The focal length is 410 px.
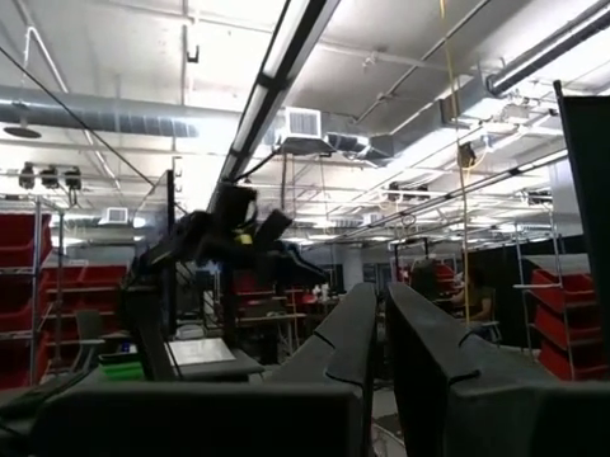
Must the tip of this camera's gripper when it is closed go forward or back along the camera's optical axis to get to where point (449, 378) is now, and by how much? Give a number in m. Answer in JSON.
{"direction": "back", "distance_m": 0.049}

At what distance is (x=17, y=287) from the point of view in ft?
5.288

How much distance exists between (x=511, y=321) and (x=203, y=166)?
3.318m

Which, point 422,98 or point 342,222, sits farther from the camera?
point 342,222

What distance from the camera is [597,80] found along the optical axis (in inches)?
110.53

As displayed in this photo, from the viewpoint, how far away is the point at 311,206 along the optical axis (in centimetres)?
468.3

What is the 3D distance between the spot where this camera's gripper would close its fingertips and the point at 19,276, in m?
1.867

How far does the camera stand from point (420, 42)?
8.789ft

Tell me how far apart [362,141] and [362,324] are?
3626 mm

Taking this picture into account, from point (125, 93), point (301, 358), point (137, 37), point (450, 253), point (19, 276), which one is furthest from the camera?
point (450, 253)

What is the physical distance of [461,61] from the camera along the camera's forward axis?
111.95 inches

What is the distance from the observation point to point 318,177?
4.632 meters

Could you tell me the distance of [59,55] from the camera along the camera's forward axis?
9.033 feet

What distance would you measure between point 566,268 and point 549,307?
0.338m

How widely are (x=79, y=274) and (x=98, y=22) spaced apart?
1.523 metres

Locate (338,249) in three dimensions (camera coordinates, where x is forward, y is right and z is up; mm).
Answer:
(4644, 393, -239)

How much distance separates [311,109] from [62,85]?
5.975 feet

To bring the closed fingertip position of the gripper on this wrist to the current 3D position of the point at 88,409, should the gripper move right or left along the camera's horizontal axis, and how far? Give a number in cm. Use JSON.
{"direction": "left", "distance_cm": 3.7}

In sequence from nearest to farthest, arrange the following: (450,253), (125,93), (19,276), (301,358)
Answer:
1. (301,358)
2. (19,276)
3. (125,93)
4. (450,253)

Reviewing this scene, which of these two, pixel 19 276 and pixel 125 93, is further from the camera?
pixel 125 93

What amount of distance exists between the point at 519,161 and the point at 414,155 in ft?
4.263

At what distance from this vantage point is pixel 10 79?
2886 mm

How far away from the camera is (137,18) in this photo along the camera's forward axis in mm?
2462

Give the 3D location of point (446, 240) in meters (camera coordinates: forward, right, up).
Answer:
(4.596, 1.636, -0.140)

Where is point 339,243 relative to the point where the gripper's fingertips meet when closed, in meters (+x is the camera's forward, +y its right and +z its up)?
(4.539, 0.388, -0.148)

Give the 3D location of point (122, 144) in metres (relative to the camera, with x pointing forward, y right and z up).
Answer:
(3.750, -1.602, 0.747)
